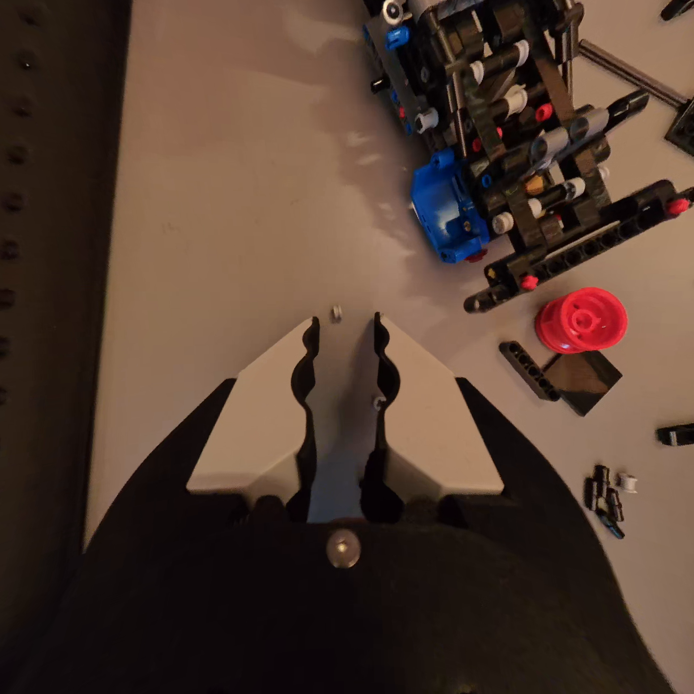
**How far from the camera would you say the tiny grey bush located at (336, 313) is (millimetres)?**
Roughly 155 millimetres.

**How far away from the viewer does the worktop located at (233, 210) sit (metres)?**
Roughly 0.157 metres.

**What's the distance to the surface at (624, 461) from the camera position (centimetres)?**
Roughly 16.0 centimetres.

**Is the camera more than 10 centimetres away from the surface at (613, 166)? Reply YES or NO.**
YES.

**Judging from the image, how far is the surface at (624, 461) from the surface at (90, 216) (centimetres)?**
Roughly 30.7 centimetres.

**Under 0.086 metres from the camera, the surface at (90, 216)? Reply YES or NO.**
NO.

